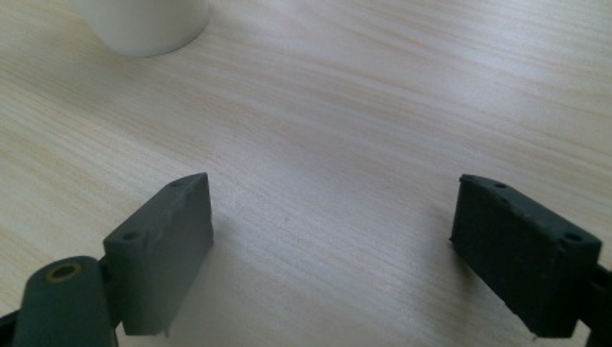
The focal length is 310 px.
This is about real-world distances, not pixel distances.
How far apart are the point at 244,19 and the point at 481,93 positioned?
120mm

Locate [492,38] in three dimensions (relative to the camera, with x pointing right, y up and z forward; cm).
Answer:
(9.3, 6.7, 15.4)

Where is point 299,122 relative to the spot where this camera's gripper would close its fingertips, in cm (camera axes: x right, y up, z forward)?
(-1.1, 2.8, 1.7)

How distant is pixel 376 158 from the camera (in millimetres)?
121

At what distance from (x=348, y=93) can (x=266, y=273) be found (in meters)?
0.083

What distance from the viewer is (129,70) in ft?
0.472

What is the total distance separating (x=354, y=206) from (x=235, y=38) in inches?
4.08

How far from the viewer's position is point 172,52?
0.494ft

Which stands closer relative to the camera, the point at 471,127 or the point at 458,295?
the point at 458,295

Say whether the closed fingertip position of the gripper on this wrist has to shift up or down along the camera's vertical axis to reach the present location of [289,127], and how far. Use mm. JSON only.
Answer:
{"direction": "up", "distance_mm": 25}

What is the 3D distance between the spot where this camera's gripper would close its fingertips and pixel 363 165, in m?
0.018

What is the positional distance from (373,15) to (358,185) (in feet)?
0.331

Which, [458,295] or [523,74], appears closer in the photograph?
[458,295]

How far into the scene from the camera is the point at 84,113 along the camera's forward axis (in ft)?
0.425

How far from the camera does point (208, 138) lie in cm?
12.5

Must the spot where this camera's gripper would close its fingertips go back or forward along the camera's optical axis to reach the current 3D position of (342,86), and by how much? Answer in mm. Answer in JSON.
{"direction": "forward", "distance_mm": 27}

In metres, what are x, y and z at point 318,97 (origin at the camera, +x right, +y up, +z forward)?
(0.006, 0.033, 0.136)

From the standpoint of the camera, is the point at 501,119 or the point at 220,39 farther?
the point at 220,39

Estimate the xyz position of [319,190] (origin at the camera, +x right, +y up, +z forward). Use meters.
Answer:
(0.005, -0.006, 0.114)

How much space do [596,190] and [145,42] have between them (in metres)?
0.193

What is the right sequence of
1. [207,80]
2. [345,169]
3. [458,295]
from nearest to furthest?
[458,295]
[345,169]
[207,80]

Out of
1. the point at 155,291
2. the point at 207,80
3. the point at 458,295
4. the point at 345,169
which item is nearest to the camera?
the point at 155,291

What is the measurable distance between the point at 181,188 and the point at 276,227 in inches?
1.51

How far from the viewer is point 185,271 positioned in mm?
75

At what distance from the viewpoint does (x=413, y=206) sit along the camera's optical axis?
0.112 m

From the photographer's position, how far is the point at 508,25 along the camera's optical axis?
0.159 meters

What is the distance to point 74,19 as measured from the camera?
0.162 m
